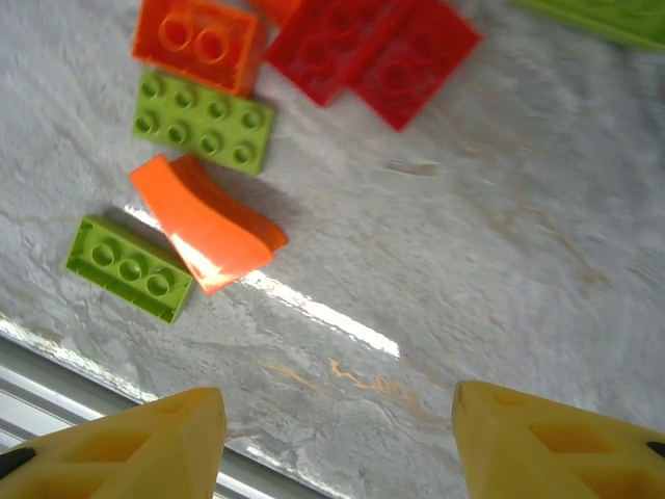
### Which direction, right or left, would a robot push the lime green brick at (114,259) to get it to the red block at (432,41)?
Options: left | right
right

### With the red block at (432,41) as the reference, is the lime green brick at (114,259) down or up on screen?
Options: up | down
down

### Would advancing the gripper 0.05 m along its pointing direction leave the fingertips short of the point level with the red block at (432,41)?
Options: Yes | No
Yes

